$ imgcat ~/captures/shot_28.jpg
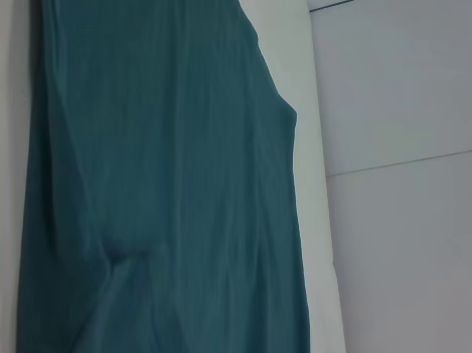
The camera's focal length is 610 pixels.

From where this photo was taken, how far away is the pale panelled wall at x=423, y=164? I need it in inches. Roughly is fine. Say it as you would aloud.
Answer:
Forty-two inches.
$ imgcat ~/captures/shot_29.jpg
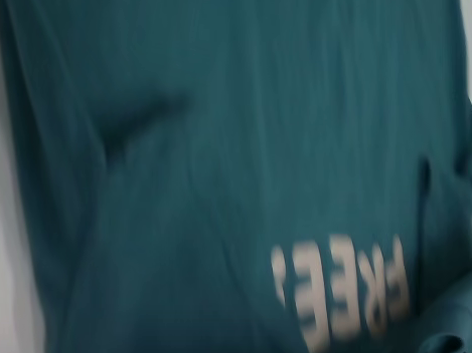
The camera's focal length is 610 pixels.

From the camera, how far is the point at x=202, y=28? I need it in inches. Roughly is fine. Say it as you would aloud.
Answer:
Eleven inches.
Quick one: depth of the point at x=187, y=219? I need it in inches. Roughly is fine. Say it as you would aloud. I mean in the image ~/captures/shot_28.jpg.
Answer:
Sixteen inches.
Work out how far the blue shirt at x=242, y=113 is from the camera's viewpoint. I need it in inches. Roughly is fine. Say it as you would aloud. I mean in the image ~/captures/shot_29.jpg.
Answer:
Twelve inches.
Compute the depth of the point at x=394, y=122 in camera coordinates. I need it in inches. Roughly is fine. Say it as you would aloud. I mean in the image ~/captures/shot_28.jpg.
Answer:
Forty-four inches.
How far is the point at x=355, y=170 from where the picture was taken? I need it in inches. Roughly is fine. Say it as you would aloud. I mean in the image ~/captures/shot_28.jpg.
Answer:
Forty-three inches.
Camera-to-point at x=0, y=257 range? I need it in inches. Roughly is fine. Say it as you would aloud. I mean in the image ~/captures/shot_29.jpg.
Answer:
Eight inches.
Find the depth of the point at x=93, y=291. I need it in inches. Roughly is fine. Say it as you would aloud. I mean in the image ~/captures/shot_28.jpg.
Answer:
Nine inches.
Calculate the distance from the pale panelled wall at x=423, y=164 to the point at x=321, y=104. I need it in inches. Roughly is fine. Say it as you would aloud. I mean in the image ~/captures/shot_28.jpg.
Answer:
Nine inches.
